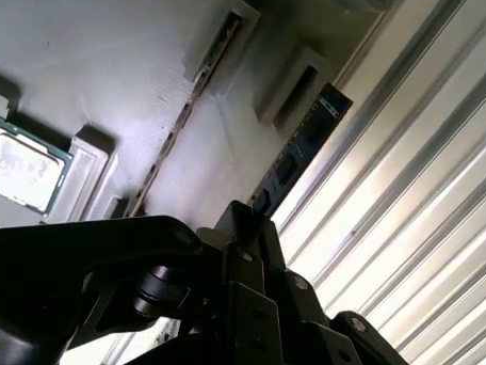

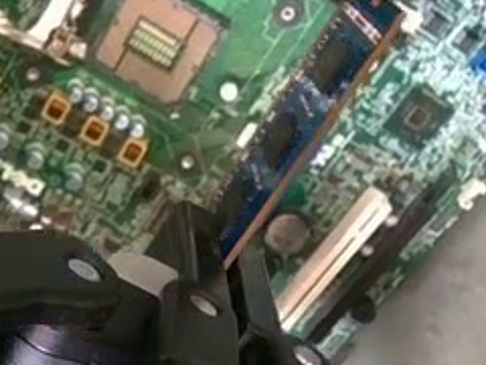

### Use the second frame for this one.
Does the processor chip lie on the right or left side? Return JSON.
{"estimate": "left"}

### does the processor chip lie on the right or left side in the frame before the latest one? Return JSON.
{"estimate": "left"}

